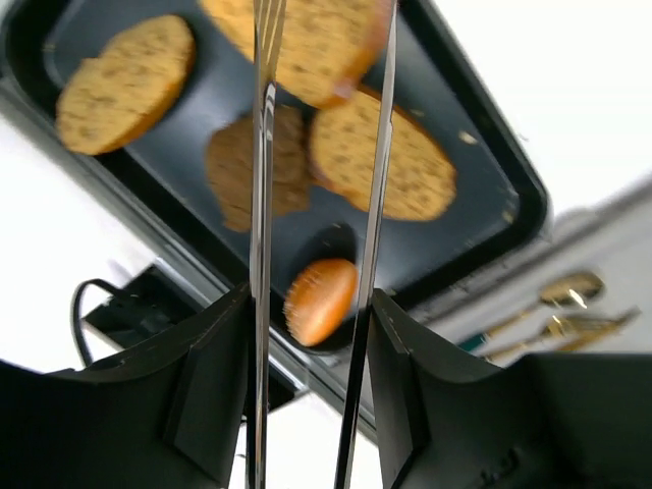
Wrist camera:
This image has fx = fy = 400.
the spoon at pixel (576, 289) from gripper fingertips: 268 millimetres
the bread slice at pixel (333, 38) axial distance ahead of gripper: 147 millimetres
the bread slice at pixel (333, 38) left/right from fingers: 9 millimetres to the right
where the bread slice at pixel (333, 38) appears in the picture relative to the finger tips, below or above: above
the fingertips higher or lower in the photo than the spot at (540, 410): higher
